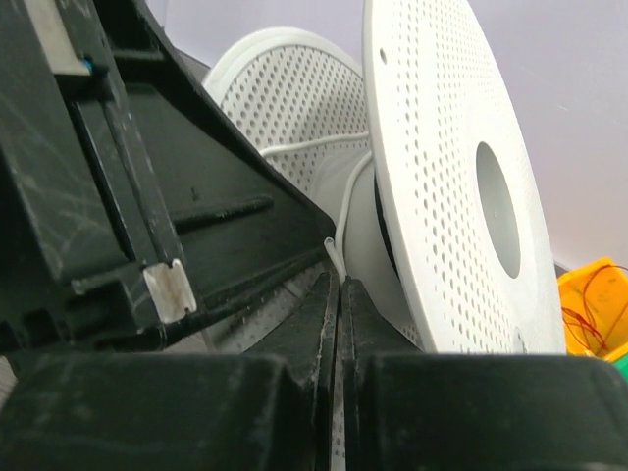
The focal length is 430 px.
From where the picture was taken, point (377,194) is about 15.8 centimeters away.
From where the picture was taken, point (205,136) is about 11.6 centimeters away.
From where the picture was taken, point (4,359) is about 35.0 centimeters away.
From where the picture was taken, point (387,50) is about 10.2 centimeters away.
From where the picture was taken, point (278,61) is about 16.6 centimeters away.
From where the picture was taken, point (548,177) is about 65.7 centimeters away.
